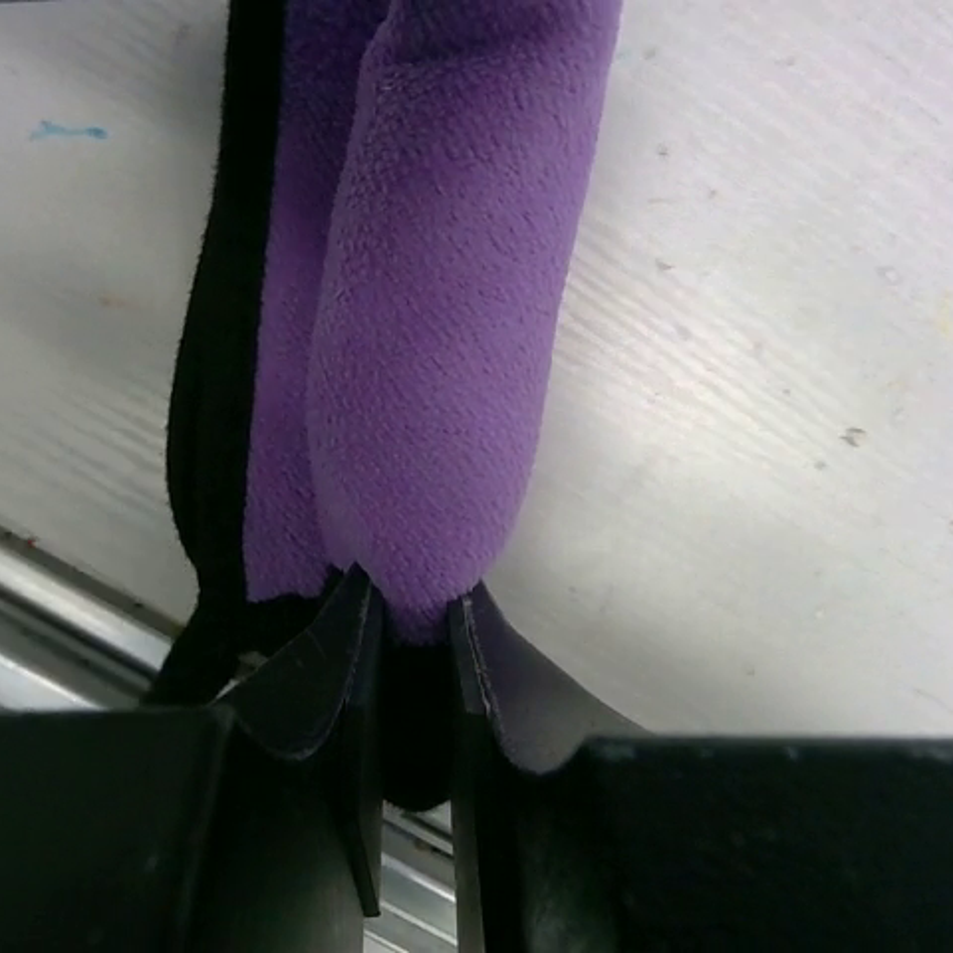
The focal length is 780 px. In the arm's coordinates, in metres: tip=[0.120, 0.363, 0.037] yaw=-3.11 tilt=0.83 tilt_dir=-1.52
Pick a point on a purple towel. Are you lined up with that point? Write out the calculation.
Purple towel: pixel (437, 149)
Where the gripper would land if lowered straight down: (417, 582)
Gap right in the image ≈ 0.003 m
Gap up in the image ≈ 0.073 m
Image right, in the arm's axes = (cos(yaw), sin(yaw)) = (cos(-3.11), sin(-3.11)) = (-1.000, -0.032)
Image up, in the arm's axes = (-sin(yaw), cos(yaw)) = (0.032, -1.000)
Move = gap right × image right + gap up × image up = 0.003 × (-1.000, -0.032) + 0.073 × (0.032, -1.000) = (-0.001, -0.073) m
New position = tip + move = (0.120, 0.363) + (-0.001, -0.073) = (0.119, 0.290) m
Distance to move = √((-0.001)² + (-0.073)²) = 0.073 m
Lined up (within 0.02 m)? 0.073 ≥ 0.02, so no
